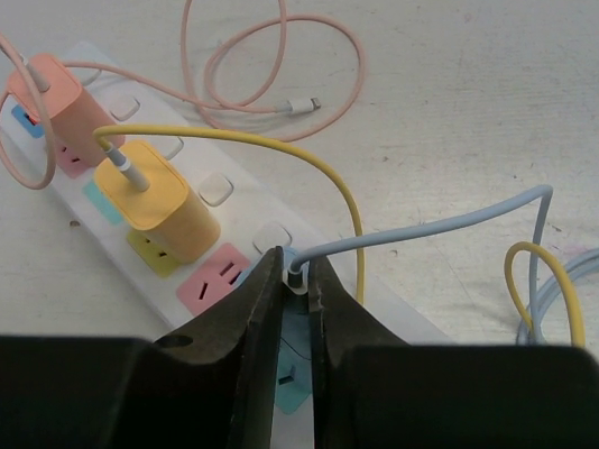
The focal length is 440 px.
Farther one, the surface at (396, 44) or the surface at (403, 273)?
surface at (396, 44)
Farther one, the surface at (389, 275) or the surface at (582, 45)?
surface at (582, 45)
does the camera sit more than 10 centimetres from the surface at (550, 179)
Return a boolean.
true
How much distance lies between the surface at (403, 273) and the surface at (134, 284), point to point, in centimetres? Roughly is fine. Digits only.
13
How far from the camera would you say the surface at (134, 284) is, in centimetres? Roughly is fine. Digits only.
21
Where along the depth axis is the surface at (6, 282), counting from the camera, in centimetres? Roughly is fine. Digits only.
23
